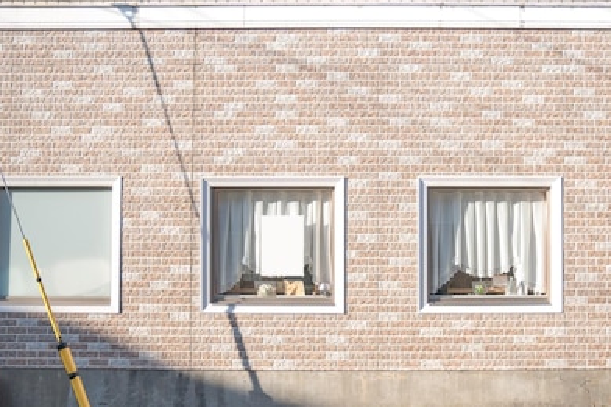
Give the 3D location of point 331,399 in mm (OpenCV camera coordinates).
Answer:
(282, 2158, 10088)

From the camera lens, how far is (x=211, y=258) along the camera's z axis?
34.7 feet

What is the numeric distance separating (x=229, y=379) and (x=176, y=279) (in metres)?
1.26

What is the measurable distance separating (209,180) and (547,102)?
3898mm

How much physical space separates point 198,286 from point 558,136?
436 cm

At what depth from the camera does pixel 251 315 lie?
10310 millimetres

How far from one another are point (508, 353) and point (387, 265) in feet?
5.42

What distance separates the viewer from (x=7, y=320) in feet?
34.7

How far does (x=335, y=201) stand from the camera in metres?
10.4

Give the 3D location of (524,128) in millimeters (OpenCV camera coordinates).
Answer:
(2453, -841, 10222)

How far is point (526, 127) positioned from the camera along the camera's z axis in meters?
10.2

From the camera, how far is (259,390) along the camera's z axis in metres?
10.2

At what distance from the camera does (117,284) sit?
10460mm

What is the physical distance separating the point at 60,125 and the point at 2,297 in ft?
6.85

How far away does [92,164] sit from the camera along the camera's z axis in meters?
10.7

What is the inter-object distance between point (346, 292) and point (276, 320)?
2.75 feet

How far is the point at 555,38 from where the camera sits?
33.7 feet

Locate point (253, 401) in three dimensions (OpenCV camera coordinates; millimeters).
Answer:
(-573, 2180, 10170)
